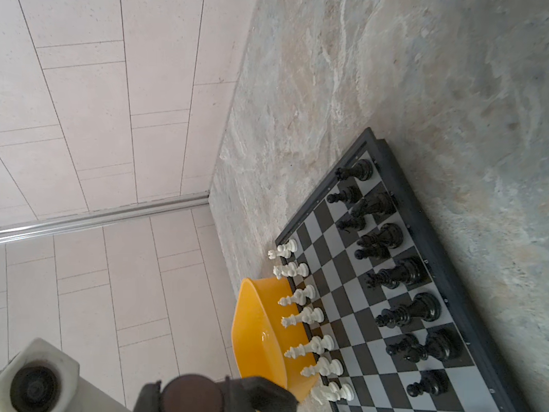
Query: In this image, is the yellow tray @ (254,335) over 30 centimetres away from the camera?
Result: yes
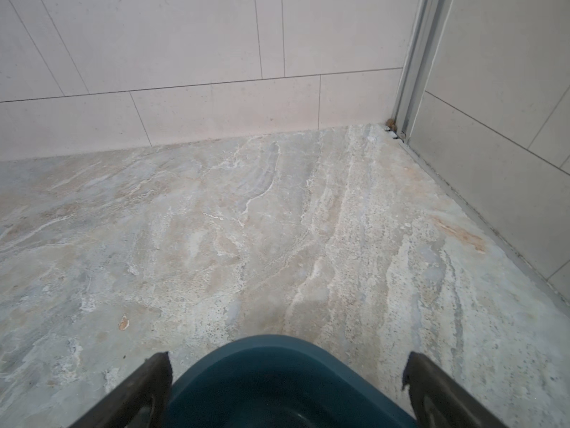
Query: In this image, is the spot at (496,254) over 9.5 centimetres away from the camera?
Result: yes
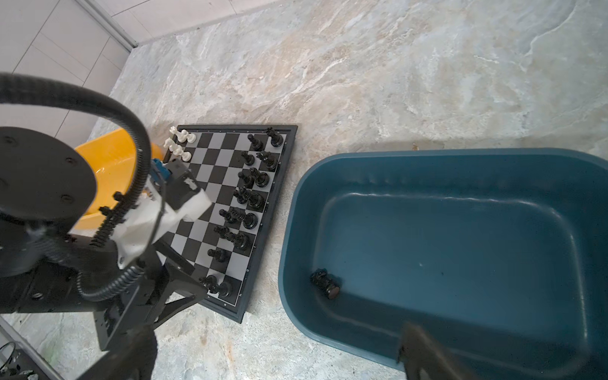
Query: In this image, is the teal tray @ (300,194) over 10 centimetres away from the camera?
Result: yes
